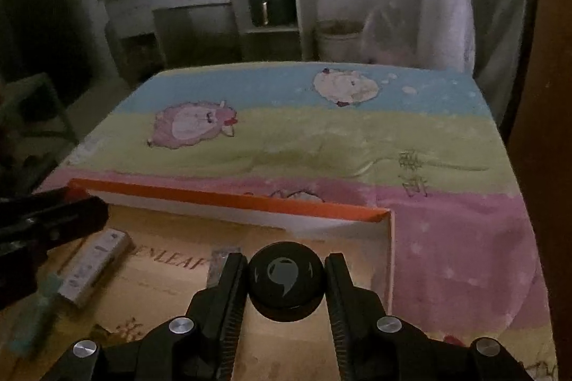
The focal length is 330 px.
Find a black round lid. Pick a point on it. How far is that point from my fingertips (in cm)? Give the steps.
Where the fingertips would meet: pixel (291, 268), depth ≈ 12.9 cm
Black round lid: pixel (287, 273), depth ≈ 11.4 cm
Ahead = object depth − fingertip depth = 11.4 − 12.9 = -1.5 cm
Right of the fingertips ≈ -0.2 cm
Down from the fingertips ≈ -0.2 cm
Distance = √(ahead² + right² + down²) = √((-1.5)² + (-0.2)² + (-0.2)²) = 1.5 cm
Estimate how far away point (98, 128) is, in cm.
42.3
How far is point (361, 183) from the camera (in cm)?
27.8
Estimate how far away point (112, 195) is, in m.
0.277
